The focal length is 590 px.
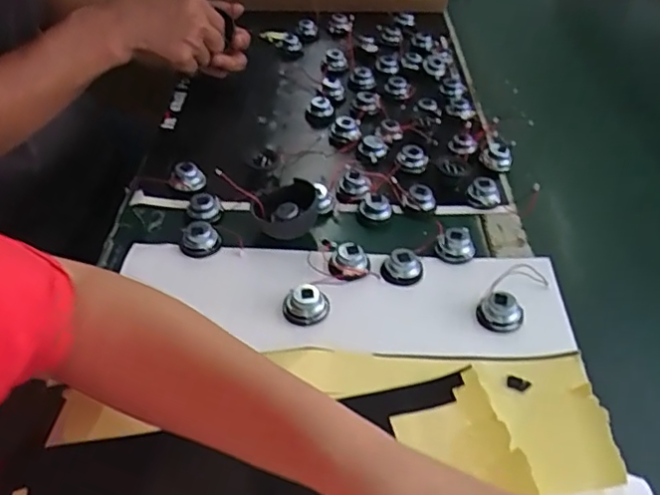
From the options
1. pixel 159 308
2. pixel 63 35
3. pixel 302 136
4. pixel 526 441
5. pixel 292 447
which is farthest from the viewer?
pixel 302 136

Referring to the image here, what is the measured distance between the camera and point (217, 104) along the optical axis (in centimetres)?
77.4

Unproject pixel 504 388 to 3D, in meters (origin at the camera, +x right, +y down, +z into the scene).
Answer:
(0.126, 0.102, 0.419)

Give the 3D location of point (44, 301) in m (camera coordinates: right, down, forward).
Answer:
(-0.158, 0.030, 0.330)

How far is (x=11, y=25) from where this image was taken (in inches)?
25.66

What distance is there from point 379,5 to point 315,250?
0.585 m

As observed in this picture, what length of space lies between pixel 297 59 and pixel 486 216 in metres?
0.413

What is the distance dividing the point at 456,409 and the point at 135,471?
8.73 inches

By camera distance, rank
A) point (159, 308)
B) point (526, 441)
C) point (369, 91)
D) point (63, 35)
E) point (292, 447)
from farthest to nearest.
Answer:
1. point (369, 91)
2. point (63, 35)
3. point (526, 441)
4. point (159, 308)
5. point (292, 447)

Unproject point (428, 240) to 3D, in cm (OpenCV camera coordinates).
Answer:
(9.0, -0.6, 53.4)

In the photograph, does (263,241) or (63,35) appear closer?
(263,241)

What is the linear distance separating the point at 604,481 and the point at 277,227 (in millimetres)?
323

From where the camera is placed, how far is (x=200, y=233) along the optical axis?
51.8cm

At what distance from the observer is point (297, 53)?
85.8 cm

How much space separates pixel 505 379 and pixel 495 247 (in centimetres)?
15.0

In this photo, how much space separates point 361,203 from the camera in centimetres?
57.0

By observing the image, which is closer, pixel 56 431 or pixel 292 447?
pixel 292 447

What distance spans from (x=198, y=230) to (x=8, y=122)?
21.4 centimetres

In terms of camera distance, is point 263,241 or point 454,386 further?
point 263,241

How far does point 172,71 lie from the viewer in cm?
65.4

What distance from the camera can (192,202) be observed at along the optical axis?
0.558 m

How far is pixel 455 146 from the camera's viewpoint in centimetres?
65.9

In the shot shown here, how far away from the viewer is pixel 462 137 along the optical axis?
64.5 centimetres
